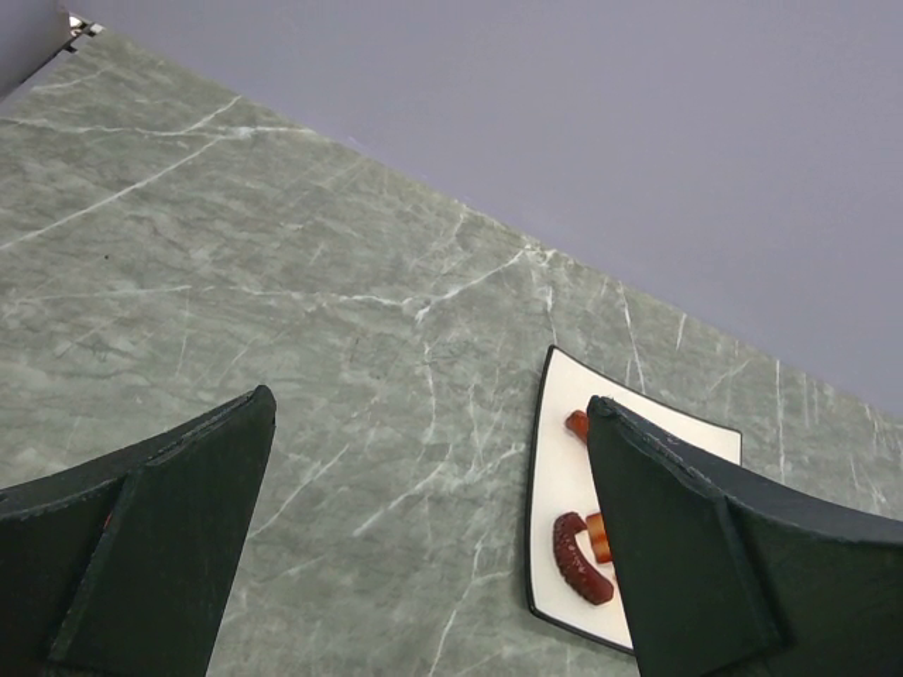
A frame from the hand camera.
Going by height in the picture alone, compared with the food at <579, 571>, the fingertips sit higher.
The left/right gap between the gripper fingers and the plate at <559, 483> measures 9 centimeters right.
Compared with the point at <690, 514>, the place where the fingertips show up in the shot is higher.
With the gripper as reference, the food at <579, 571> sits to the right.
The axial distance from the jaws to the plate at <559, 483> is 10 centimeters.
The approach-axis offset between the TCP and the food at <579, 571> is 3 centimeters.
